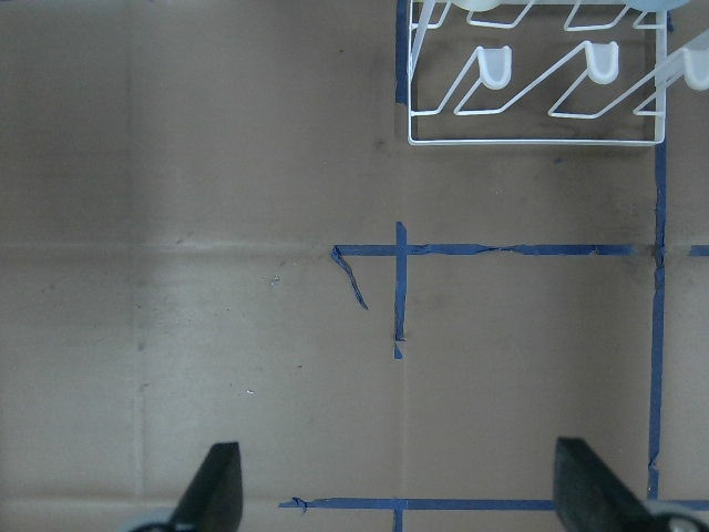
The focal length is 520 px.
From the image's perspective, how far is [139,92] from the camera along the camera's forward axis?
0.480 metres

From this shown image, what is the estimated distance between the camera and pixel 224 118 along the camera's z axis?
1.573ft

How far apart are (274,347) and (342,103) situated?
23.6 cm

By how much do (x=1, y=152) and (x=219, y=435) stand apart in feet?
1.107

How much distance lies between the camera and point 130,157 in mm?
482

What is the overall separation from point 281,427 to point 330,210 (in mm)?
210

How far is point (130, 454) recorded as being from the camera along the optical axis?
492mm

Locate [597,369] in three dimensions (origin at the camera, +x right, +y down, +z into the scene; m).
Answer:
(0.225, 0.097, 0.481)

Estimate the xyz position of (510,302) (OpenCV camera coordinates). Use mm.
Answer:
(143, 34, 481)

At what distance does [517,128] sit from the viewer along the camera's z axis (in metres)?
0.475

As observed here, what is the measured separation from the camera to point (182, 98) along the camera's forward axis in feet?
1.573

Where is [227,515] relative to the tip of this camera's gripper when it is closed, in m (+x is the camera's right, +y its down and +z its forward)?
(-0.045, 0.006, -0.029)

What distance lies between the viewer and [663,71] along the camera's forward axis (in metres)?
0.382

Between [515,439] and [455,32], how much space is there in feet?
1.253

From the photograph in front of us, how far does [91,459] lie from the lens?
493 mm

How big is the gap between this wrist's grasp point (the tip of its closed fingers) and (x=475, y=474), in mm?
369

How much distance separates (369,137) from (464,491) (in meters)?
0.344

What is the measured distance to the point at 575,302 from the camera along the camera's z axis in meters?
0.480

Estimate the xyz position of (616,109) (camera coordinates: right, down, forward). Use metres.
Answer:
(0.239, -0.144, 0.472)

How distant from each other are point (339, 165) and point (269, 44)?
0.422 feet

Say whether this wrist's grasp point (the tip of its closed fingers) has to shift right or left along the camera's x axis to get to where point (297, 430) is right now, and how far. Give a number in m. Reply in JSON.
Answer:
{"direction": "left", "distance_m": 0.068}

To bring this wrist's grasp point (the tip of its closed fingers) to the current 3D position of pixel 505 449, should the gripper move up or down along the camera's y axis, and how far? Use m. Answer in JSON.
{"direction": "down", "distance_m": 0.115}
